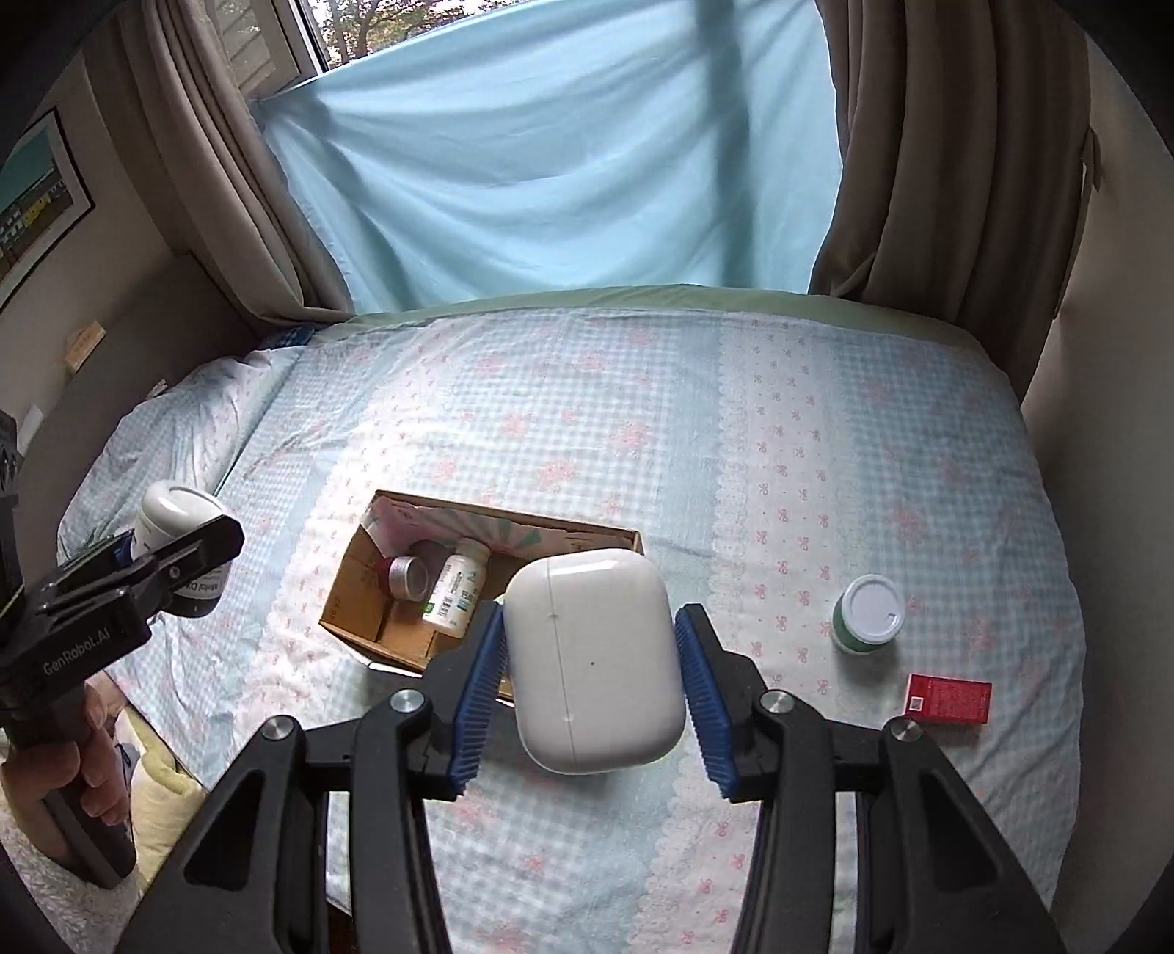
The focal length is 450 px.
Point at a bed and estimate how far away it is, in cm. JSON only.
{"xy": [588, 410], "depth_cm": 60.8}
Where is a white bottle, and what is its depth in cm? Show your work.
Position in the image: (457, 584)
Endpoints: (438, 579), (479, 597)
Apparent size = √((479 - 438)² + (597 - 579)²) = 45 px
Real size ≈ 4.9 cm
Distance = focal length · real size / apparent size = 450 · 4.9 / 45 = 49.0 cm
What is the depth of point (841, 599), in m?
0.367
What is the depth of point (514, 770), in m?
0.384
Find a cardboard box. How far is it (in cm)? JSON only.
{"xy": [353, 588], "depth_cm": 45.2}
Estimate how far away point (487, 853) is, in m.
0.335
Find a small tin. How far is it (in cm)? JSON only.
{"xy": [409, 575], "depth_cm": 47.9}
